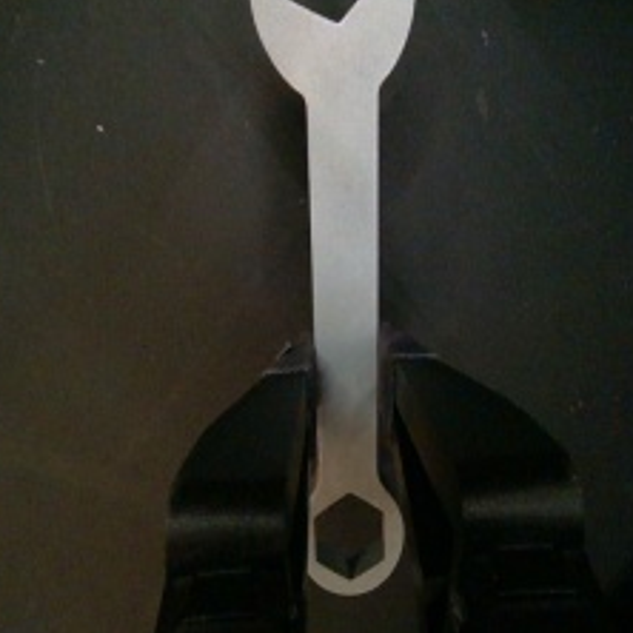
What's the depth to the spot at pixel (278, 141)?
[a] 6.2 centimetres [b] 12.9 centimetres
b
How far back from the lens is the spot at pixel (605, 223)?
[a] 22.5 centimetres [b] 13.4 centimetres [c] 37.6 centimetres [d] 8.0 centimetres
b
Is the separation between the spot at pixel (75, 486) and the camera under 30 centimetres?
[a] Yes [b] No
a
Please report the distance between the lens and the spot at pixel (565, 275).
[a] 6.3 centimetres [b] 13.7 centimetres
b
So how much further back is the spot at pixel (35, 608) than the spot at pixel (628, 44), then?
[a] 2.7 centimetres [b] 5.7 centimetres
a
